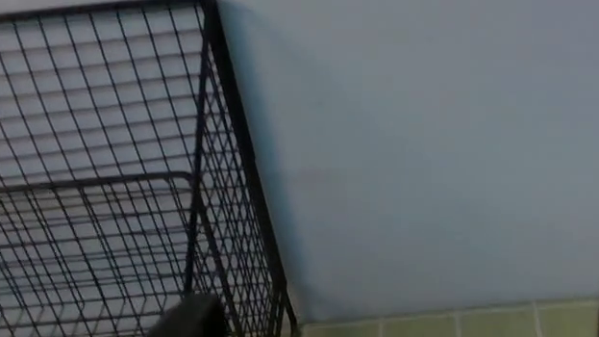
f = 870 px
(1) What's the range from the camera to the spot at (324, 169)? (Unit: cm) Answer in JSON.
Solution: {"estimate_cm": 49.9}
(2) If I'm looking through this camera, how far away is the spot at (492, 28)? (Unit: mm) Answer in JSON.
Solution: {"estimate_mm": 432}
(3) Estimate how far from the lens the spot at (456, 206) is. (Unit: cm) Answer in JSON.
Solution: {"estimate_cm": 51.1}
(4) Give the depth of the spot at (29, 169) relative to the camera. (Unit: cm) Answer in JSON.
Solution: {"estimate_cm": 52.6}
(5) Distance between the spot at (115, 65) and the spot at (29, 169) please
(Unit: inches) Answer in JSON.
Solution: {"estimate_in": 3.9}
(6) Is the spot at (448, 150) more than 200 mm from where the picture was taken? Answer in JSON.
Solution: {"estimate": true}
